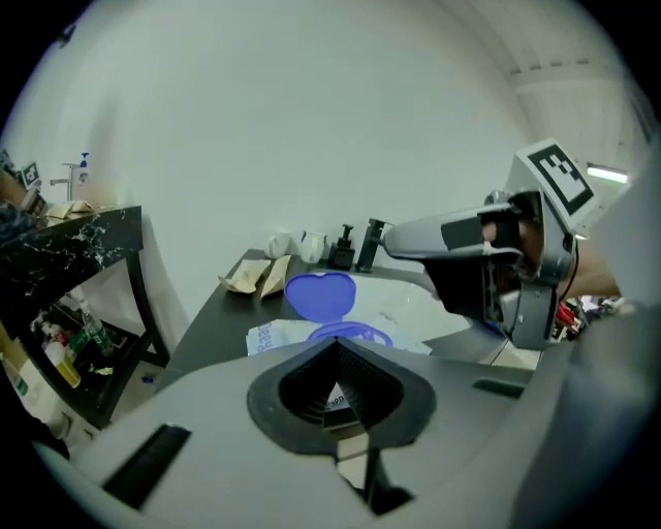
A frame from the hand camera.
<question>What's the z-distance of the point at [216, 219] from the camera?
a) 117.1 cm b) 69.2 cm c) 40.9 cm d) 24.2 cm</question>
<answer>c) 40.9 cm</answer>
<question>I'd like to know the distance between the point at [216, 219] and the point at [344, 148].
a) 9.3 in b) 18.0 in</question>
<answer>b) 18.0 in</answer>
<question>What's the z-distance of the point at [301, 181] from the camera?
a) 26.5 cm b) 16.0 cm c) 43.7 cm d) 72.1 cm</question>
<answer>c) 43.7 cm</answer>
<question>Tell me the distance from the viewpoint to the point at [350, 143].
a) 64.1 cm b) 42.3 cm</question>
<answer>b) 42.3 cm</answer>
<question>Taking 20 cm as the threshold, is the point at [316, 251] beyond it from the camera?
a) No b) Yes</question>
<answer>b) Yes</answer>
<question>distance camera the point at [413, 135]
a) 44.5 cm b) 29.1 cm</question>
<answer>a) 44.5 cm</answer>
